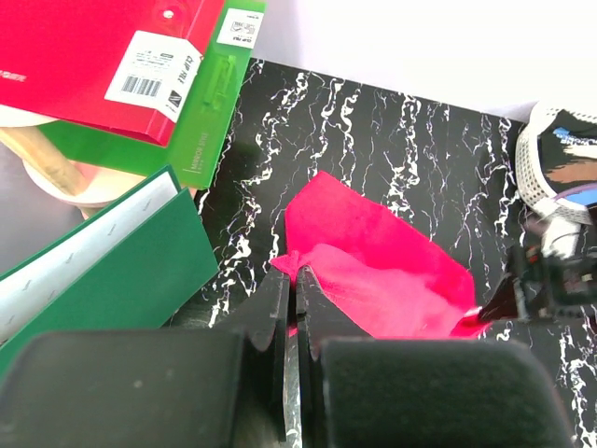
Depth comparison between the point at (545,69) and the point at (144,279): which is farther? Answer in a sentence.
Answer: Of the two, the point at (545,69) and the point at (144,279), the farther is the point at (545,69).
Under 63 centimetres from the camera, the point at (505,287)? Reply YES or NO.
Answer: YES
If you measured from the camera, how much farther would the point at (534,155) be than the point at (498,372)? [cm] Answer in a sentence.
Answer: Relative to the point at (498,372), the point at (534,155) is further back by 62.5 centimetres.
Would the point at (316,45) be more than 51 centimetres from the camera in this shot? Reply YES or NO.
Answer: YES
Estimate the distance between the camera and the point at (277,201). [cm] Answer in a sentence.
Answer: The estimated depth of the point at (277,201) from the camera is 66.0 centimetres.
